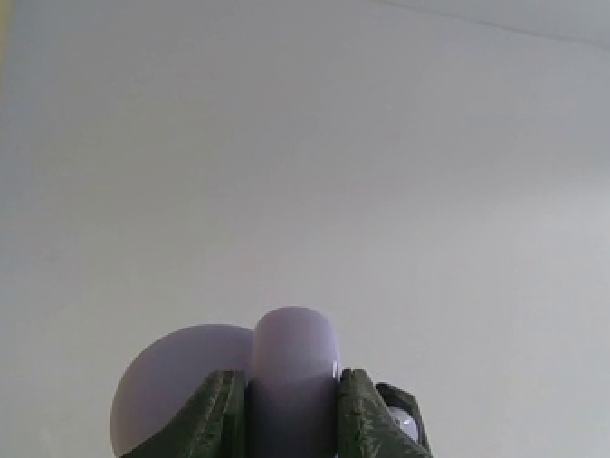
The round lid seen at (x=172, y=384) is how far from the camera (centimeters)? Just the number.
16.3
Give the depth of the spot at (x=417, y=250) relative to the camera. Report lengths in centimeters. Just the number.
81.6
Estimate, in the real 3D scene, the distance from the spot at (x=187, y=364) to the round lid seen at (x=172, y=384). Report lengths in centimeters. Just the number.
0.6
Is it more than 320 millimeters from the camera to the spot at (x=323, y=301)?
Yes.
